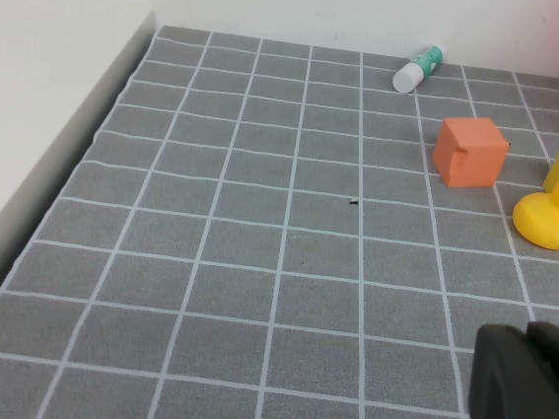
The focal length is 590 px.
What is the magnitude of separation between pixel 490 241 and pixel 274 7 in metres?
0.313

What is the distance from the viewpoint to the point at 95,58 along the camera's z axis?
0.495m

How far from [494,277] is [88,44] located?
375mm

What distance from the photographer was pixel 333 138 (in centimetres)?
46.5

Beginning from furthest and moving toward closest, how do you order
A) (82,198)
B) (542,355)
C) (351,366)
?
(82,198) → (351,366) → (542,355)

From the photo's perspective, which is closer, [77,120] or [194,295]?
[194,295]

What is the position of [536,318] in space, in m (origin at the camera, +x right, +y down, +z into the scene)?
(0.147, 0.062, 0.339)

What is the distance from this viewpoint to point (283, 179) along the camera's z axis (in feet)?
1.376

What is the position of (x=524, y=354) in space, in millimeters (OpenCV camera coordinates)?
(39, 23, 95)

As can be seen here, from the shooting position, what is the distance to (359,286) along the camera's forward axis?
34.7cm

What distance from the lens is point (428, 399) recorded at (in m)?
0.292

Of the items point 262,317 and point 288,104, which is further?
point 288,104

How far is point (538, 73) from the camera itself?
58.0 centimetres

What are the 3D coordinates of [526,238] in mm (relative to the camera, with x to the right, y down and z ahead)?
(161, 19, 388)

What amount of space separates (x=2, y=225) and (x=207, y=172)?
0.134m

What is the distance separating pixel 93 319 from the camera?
1.028 feet

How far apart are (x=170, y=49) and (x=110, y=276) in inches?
11.23

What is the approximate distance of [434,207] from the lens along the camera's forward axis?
40.9 cm

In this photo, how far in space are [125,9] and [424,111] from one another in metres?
0.296

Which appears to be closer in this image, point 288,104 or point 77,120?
point 77,120

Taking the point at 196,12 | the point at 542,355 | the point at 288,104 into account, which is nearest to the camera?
the point at 542,355

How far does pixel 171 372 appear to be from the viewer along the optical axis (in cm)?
29.2

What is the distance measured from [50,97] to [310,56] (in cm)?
24.2
